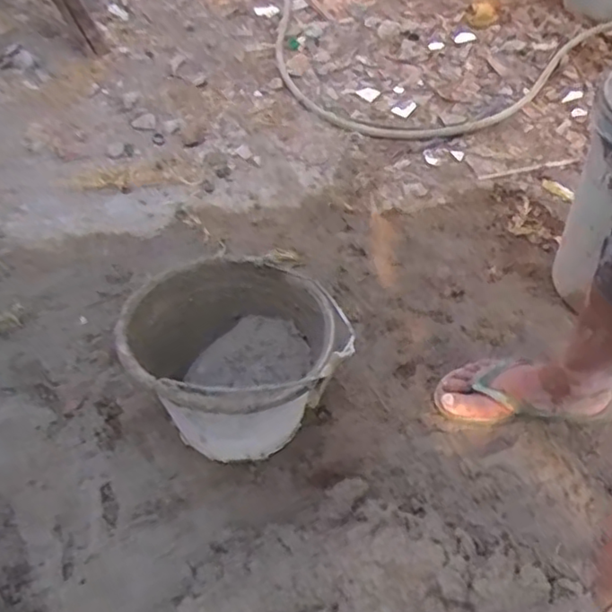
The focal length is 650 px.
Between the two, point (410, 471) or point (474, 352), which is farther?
point (474, 352)

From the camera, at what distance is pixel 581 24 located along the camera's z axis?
1853 mm

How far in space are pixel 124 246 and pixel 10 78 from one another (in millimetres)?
738

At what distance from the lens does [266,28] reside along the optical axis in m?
2.004

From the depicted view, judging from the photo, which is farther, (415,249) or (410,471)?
(415,249)

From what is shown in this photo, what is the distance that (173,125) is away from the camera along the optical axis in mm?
1584

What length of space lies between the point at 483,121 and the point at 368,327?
29.66 inches

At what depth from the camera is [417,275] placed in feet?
4.059

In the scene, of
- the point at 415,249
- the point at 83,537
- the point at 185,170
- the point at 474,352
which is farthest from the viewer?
the point at 185,170

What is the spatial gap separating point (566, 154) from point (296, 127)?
0.641 metres

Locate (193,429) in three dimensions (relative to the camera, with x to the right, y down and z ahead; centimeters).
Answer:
(-16.1, 17.6, 92.5)

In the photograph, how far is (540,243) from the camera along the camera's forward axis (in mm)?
1300

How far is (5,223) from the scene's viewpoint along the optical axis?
1338mm

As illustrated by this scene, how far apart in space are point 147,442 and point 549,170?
1053 millimetres

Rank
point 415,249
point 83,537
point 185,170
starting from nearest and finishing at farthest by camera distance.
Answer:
point 83,537 < point 415,249 < point 185,170

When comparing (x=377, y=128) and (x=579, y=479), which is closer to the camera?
(x=579, y=479)

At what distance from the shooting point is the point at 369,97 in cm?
170.4

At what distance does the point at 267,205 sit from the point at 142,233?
27.4cm

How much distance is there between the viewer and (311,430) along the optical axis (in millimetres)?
1013

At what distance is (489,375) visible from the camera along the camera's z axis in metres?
1.020

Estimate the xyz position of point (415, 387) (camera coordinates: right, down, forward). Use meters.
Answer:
(0.180, 0.134, 1.068)

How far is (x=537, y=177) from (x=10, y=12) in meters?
1.501

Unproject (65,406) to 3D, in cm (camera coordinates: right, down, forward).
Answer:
(-40.0, 16.6, 107.4)
